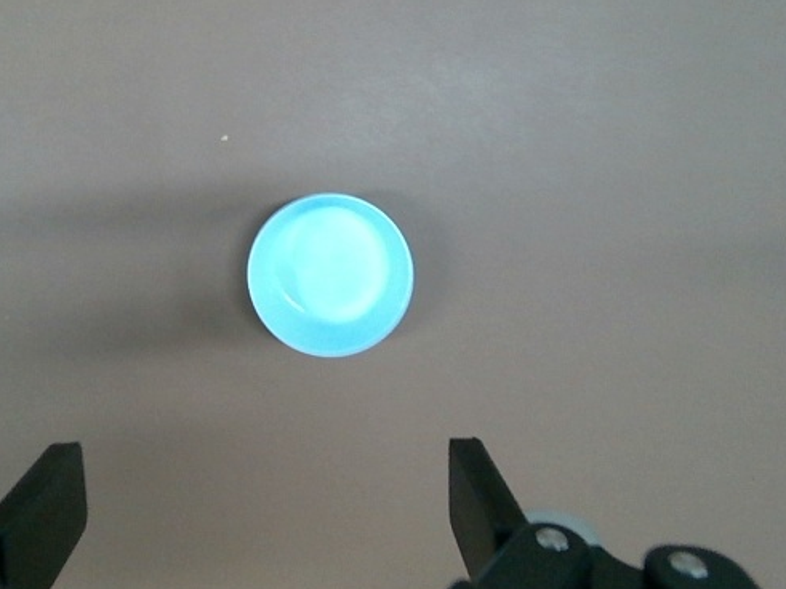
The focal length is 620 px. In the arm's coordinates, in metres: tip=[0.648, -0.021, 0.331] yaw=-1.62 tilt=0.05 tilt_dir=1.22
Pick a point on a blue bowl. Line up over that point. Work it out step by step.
Blue bowl: pixel (330, 268)
Where the gripper would land: (309, 260)
Gap right in the image ≈ 0.016 m
Gap up in the image ≈ -0.006 m
Image right, in the arm's axes = (cos(yaw), sin(yaw)) = (cos(-1.62), sin(-1.62)) = (-0.049, -0.999)
Image up, in the arm's axes = (-sin(yaw), cos(yaw)) = (0.999, -0.049)
Move = gap right × image right + gap up × image up = 0.016 × (-0.049, -0.999) + (-0.006) × (0.999, -0.049) = (-0.007, -0.016) m
Goal = tip + move = (0.648, -0.021) + (-0.007, -0.016) = (0.641, -0.037) m
Distance to move = √((-0.007)² + (-0.016)²) = 0.017 m
Already lined up (within 0.02 m)? 0.017 < 0.02, so yes
